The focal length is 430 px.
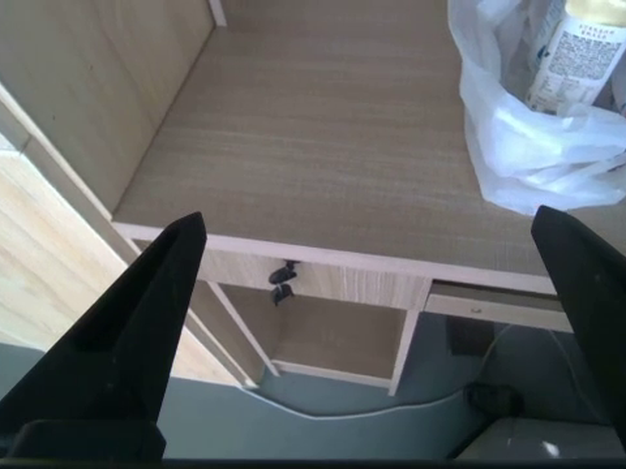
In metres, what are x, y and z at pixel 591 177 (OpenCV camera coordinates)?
(0.223, -0.045, 0.332)

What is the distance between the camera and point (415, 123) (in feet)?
1.453

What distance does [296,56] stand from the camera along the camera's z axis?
0.515m

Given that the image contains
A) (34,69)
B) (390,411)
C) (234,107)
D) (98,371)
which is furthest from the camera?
(390,411)

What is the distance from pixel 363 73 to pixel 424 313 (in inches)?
26.76

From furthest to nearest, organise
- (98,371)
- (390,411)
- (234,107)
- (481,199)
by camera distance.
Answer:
(390,411)
(234,107)
(481,199)
(98,371)

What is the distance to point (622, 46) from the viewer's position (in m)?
0.329

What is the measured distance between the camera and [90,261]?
451 millimetres

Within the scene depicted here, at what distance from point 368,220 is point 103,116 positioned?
250mm

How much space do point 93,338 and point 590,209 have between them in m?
0.417

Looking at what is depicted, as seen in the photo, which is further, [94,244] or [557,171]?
[94,244]

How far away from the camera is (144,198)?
417mm

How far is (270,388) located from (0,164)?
0.766 metres

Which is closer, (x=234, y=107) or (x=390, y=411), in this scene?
(x=234, y=107)

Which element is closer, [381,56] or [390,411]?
[381,56]

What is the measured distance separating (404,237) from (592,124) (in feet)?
0.541

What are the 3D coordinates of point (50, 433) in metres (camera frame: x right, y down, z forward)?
(-0.039, 0.029, 0.063)

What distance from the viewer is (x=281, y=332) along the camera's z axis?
906 millimetres

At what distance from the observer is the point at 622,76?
0.380 metres

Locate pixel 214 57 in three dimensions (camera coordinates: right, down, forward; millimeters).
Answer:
(-120, -215, 526)

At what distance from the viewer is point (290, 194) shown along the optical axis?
15.96 inches

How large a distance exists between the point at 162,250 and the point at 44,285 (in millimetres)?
544

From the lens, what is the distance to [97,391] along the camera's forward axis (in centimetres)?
7.5
